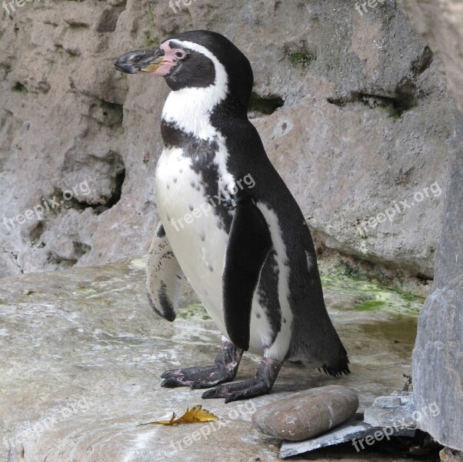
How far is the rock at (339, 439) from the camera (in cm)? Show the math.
Endpoints: (278, 451), (414, 428)
Actual size ≈ 33.0 cm
Size in the image = √((414 − 278)² + (451 − 428)²) = 138 px
Focal length ≈ 1760 px
Depth = focal length × actual size ÷ size in the image = 1760 × 33.0 ÷ 138 = 420.9 cm
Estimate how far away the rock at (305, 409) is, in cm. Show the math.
Endpoints: (255, 428), (358, 397)
Actual size ≈ 26.2 cm
Size in the image = √((358 − 255)² + (428 − 397)²) = 108 px
Depth = focal length × actual size ÷ size in the image = 1760 × 26.2 ÷ 108 = 427.0 cm
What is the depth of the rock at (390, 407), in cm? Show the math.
Endpoints: (364, 411), (415, 411)
Actual size ≈ 12.3 cm
Size in the image = 415 − 364 = 51 px
Depth = focal length × actual size ÷ size in the image = 1760 × 12.3 ÷ 51 = 424.5 cm
